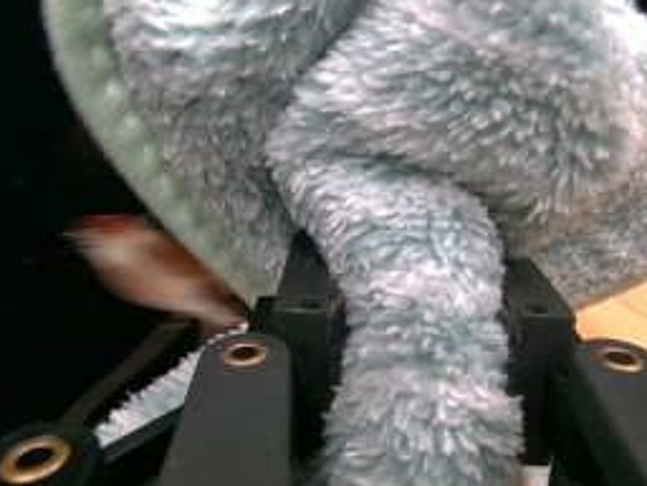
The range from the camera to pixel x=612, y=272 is 10.9 cm.
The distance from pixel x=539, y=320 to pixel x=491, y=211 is 2.1 cm.
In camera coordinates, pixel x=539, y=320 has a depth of 7.5 cm.
